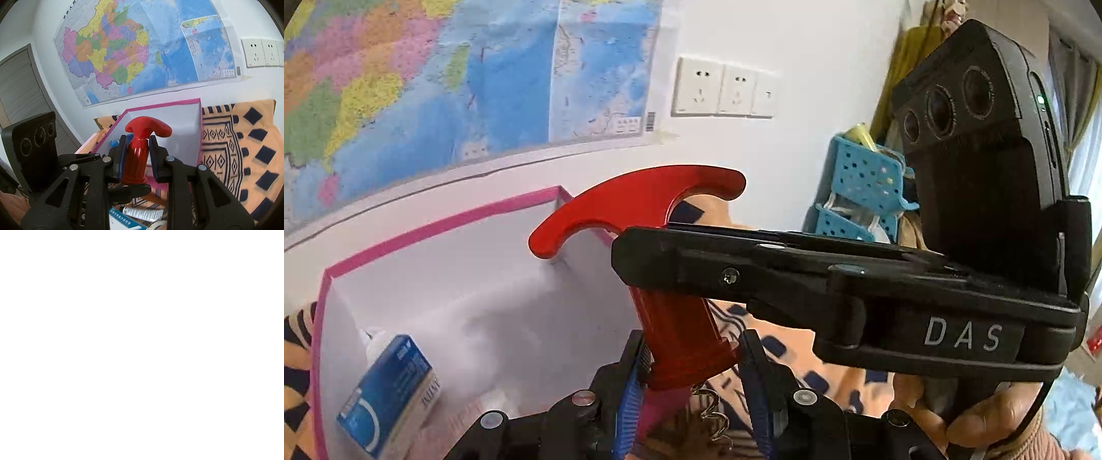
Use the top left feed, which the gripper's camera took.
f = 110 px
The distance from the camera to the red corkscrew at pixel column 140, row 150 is 11cm.
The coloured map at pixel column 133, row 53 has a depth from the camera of 35cm.
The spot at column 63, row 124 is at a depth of 123cm.
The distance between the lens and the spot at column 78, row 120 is 103cm.
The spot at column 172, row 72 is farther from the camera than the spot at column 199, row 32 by 12cm.
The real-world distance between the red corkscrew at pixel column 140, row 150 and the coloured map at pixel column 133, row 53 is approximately 34cm.
